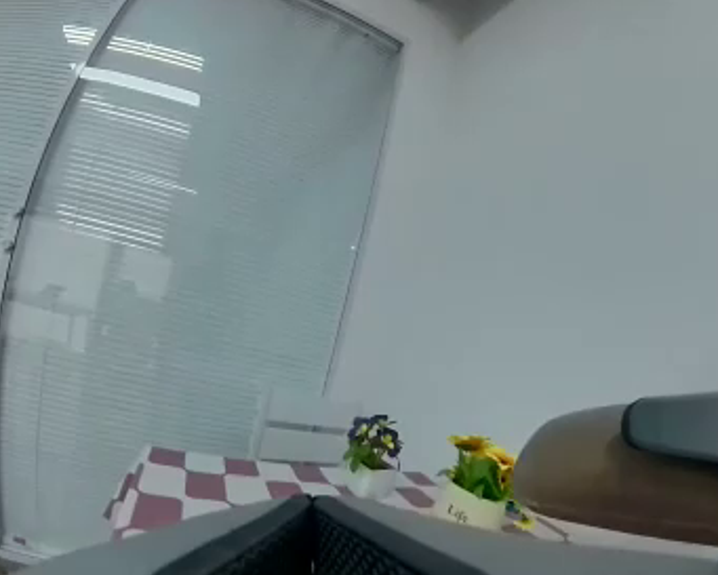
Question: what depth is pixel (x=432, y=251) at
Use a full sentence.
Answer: From the lens, pixel (x=432, y=251) is about 122.3 centimetres away.

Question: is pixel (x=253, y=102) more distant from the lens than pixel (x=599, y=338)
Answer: yes

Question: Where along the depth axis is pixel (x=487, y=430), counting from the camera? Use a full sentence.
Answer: The distance from the camera to pixel (x=487, y=430) is 77.9 centimetres.

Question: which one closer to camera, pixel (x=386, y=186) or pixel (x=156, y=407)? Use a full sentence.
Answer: Comparing pixel (x=386, y=186) and pixel (x=156, y=407), the smaller distance from the camera belongs to pixel (x=156, y=407).

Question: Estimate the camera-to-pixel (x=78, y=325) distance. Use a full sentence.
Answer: Pixel (x=78, y=325) lies at roughly 70.6 centimetres from the camera.

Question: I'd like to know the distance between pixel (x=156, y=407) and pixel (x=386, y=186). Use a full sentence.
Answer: The segment joining pixel (x=156, y=407) and pixel (x=386, y=186) has a length of 110.0 centimetres.

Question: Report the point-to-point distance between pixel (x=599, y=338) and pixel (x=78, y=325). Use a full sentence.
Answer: Going straight from pixel (x=599, y=338) to pixel (x=78, y=325) covers 134.5 centimetres.

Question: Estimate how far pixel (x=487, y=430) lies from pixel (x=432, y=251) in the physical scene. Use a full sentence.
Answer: Pixel (x=432, y=251) and pixel (x=487, y=430) sit about 67.9 centimetres from each other.

